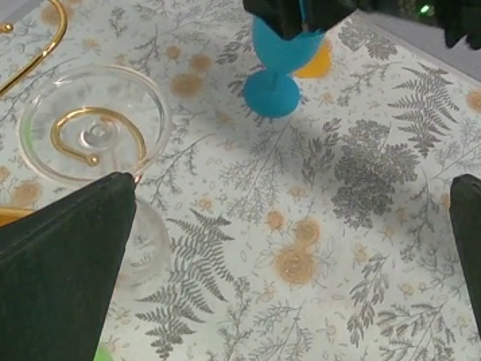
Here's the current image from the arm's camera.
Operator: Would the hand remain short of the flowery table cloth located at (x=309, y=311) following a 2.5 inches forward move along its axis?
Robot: Yes.
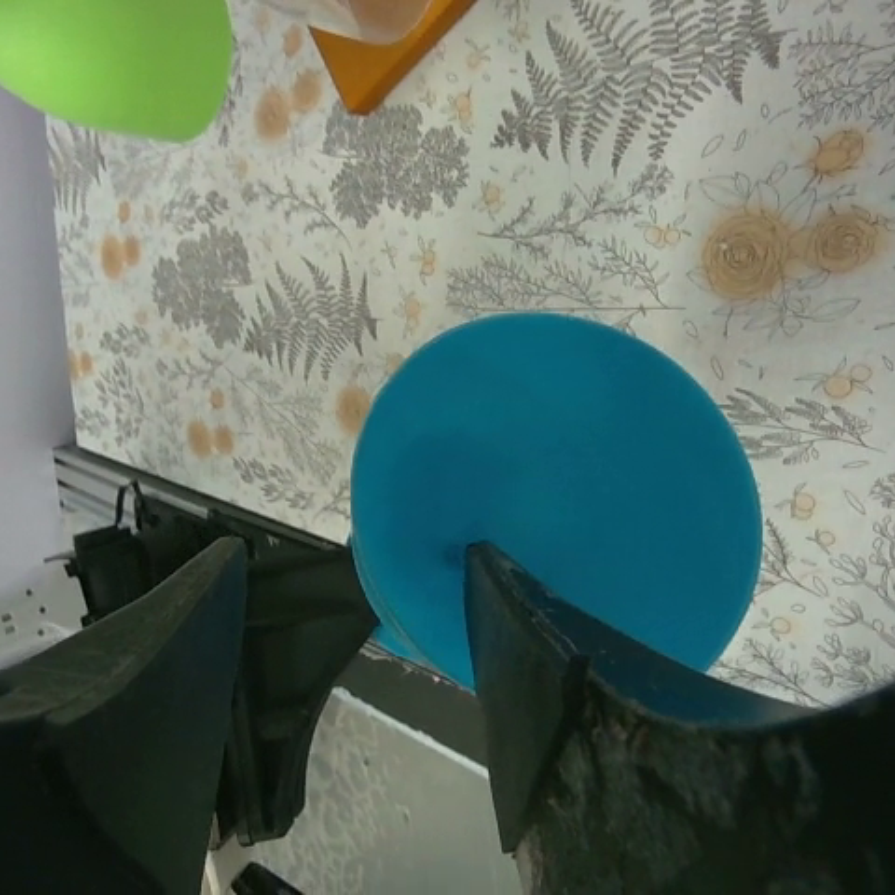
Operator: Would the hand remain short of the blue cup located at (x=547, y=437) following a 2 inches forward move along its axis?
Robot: No.
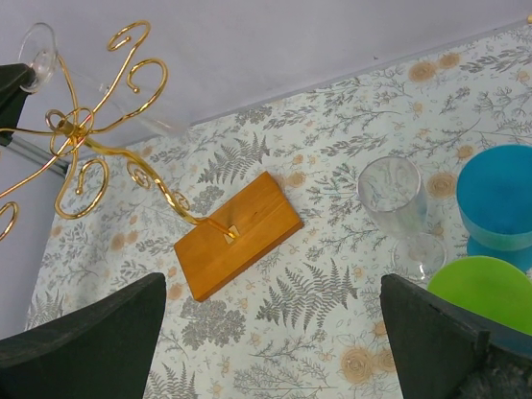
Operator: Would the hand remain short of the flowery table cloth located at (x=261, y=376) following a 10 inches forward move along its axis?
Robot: No.
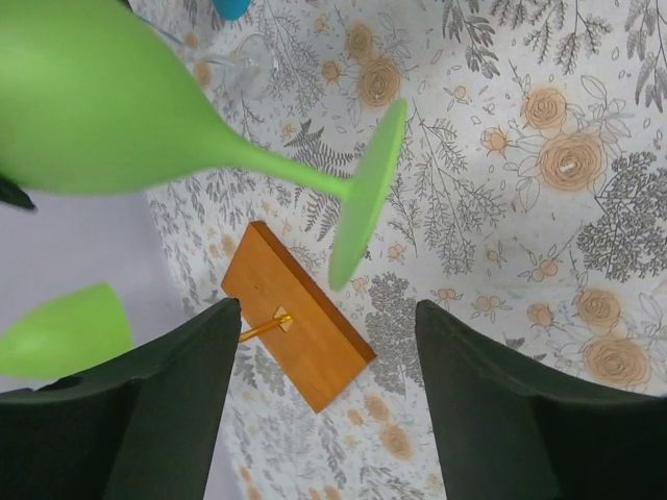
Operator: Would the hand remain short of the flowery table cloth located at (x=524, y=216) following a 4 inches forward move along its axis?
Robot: Yes.
